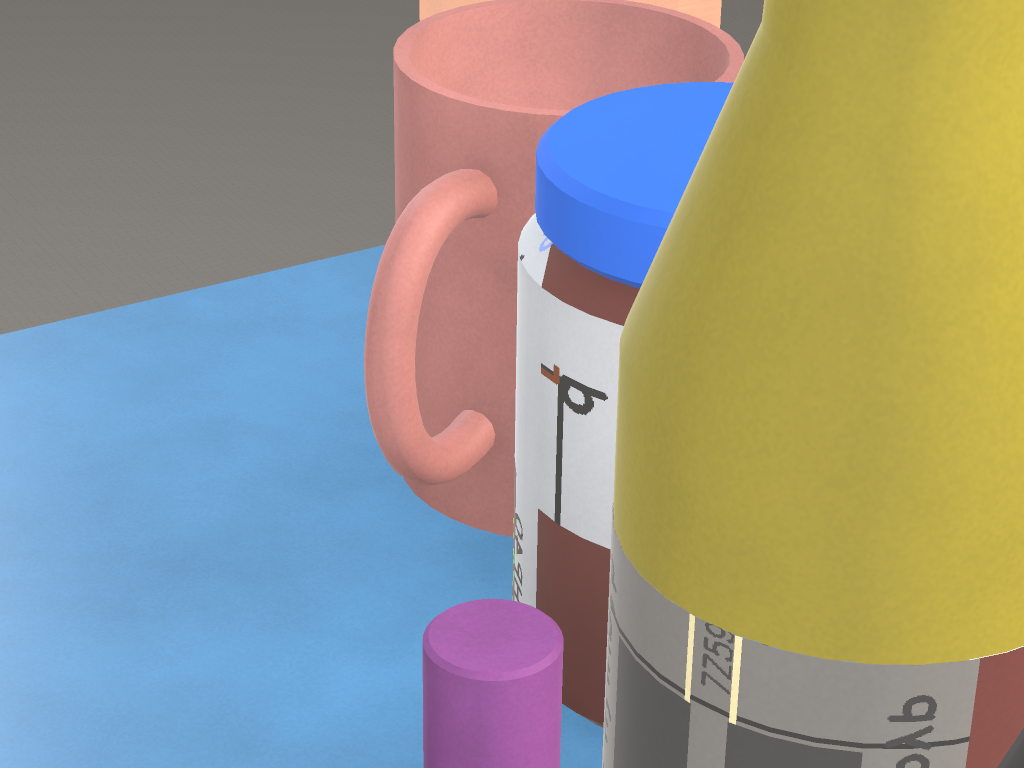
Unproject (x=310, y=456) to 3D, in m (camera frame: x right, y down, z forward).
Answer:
(-0.046, 0.017, 0.512)

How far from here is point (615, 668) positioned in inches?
10.77

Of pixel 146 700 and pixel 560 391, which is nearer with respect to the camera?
pixel 560 391

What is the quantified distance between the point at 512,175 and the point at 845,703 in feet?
0.701

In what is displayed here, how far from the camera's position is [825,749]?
251 millimetres

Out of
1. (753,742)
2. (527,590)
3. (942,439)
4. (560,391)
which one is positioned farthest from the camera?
(527,590)

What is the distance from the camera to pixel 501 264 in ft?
1.487

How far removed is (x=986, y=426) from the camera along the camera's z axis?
0.234m

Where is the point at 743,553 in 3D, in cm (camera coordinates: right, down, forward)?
(2.5, 1.9, 24.4)

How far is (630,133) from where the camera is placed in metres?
0.397

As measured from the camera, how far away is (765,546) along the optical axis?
0.795ft

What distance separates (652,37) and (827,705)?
271mm

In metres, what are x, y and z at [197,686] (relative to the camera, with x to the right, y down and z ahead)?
(-0.061, 0.059, 0.433)

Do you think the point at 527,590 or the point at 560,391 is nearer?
the point at 560,391

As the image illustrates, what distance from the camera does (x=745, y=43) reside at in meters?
3.429

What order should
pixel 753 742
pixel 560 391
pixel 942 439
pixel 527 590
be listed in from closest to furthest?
pixel 942 439, pixel 753 742, pixel 560 391, pixel 527 590

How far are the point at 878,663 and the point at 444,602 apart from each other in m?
0.223

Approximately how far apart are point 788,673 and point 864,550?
19 millimetres

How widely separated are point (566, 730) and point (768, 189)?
0.206 m

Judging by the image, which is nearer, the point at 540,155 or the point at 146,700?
the point at 540,155

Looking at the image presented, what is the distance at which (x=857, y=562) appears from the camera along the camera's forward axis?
0.784 feet

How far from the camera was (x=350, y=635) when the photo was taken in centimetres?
44.9

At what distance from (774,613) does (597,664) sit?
166 mm
